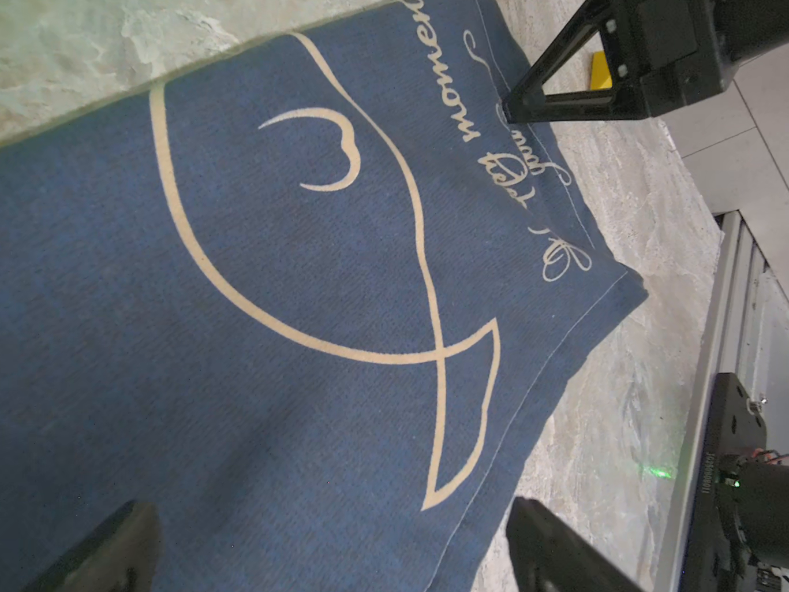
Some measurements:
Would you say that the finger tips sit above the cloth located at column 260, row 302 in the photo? No.
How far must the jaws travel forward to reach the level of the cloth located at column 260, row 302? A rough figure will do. 0.06 m along the approach axis.
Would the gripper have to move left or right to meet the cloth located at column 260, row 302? Pretty sure it's left.
